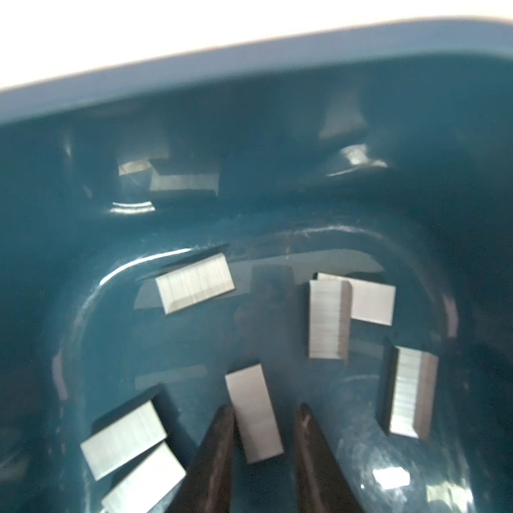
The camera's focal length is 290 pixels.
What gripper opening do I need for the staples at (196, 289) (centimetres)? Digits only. 1.3
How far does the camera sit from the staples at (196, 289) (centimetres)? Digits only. 10.1
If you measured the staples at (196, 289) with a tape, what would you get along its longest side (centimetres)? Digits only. 2.6
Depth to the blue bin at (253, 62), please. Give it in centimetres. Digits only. 4.3
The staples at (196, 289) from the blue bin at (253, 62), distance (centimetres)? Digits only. 7.3
